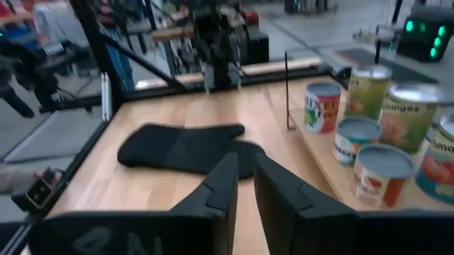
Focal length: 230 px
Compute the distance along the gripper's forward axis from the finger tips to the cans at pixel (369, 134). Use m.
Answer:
About 0.225 m, forward only.
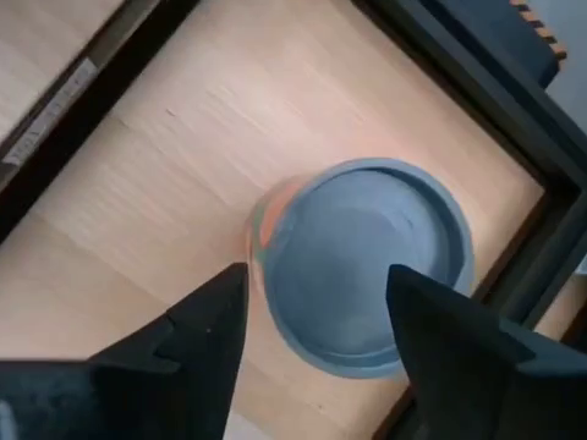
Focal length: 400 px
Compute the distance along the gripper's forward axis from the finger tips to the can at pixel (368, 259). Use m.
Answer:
About 0.009 m, forward only.
